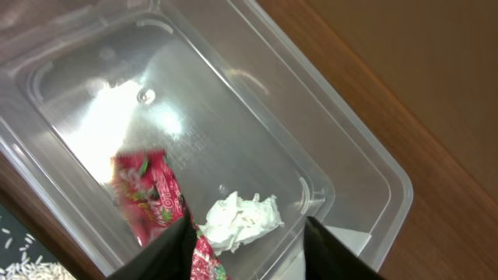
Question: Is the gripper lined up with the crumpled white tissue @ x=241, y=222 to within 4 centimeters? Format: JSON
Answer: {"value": false}

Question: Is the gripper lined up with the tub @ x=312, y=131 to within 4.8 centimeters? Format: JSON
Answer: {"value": false}

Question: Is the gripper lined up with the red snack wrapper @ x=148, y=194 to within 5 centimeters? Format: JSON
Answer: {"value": false}

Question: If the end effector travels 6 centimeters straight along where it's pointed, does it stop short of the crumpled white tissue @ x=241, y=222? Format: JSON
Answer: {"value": true}

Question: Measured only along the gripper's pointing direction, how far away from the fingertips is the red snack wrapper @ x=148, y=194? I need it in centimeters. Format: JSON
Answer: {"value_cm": 9.2}

